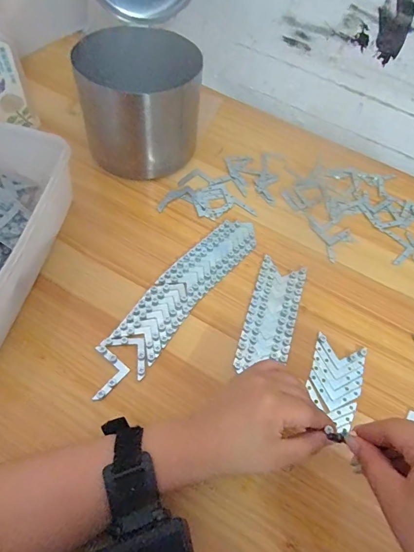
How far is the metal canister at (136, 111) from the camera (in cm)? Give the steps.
Edge pixels: (135, 26), (135, 180)
True size ≈ 19.9 cm
Size in the image = 180 - 26 = 154 px
Focal length ≈ 370 px
Distance = focal length * true size / size in the image = 370 * 19.9 / 154 = 47.8 cm
